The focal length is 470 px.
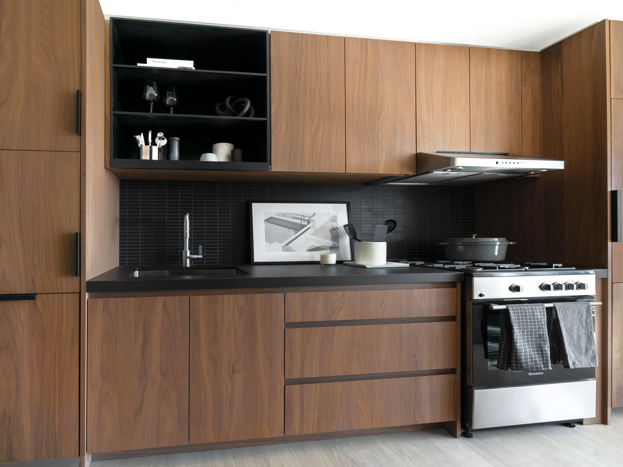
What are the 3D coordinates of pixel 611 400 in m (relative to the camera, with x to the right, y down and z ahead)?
(1.61, 0.90, 2.49)

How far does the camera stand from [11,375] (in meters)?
1.98

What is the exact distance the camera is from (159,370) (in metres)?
2.11

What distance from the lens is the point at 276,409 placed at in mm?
2217

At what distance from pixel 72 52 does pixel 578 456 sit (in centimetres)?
287

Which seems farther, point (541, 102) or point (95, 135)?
point (541, 102)

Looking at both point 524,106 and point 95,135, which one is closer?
point 95,135

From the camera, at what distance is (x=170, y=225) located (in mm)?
2950

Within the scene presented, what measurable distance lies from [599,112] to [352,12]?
1.43 meters

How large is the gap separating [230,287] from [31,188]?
0.91 meters

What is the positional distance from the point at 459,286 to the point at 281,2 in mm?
1710

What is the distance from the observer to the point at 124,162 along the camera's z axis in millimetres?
2465

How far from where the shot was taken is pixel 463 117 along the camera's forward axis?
2.81 metres

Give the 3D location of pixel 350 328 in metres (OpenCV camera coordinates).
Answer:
(0.19, 0.46, 2.27)

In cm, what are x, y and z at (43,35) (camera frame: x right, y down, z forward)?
(-111, -82, 200)

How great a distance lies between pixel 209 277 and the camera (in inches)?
85.3

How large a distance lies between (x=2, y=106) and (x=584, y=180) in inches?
113

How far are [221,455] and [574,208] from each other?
90.5 inches

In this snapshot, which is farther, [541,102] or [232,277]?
[541,102]

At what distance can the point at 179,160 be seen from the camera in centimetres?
261

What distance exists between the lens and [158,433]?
212cm
